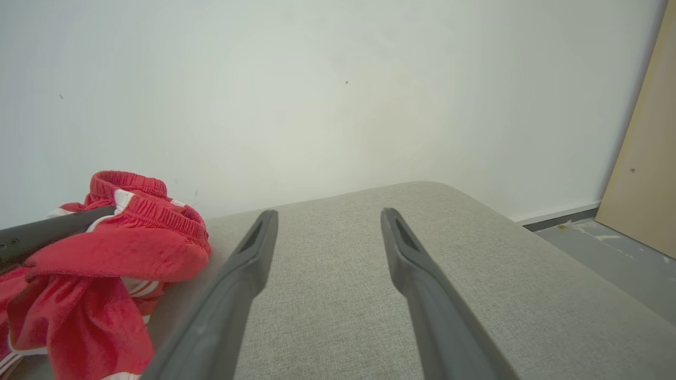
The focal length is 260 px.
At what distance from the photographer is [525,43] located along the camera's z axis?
2.081 ft

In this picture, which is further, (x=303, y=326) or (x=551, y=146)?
(x=551, y=146)

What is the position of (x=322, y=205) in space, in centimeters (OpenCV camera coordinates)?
(-2.3, 2.8, 48.0)

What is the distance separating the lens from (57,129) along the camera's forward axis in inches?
19.56

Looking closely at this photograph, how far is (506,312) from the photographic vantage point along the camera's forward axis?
243 millimetres

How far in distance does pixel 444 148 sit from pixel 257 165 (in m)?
0.501

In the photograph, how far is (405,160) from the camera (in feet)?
2.291

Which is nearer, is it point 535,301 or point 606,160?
point 535,301

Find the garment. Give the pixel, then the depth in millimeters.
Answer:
[100,254], 180 millimeters

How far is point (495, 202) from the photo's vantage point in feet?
2.736

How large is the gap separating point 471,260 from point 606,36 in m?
0.884

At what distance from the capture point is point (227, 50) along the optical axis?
1.684 ft

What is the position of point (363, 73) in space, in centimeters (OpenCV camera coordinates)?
(6.3, -26.8, 58.5)

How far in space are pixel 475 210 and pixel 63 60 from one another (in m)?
0.798

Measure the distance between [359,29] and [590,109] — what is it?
784 mm

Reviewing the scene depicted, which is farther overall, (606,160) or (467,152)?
(606,160)

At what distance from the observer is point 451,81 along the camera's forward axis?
636 mm

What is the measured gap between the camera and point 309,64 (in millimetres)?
556
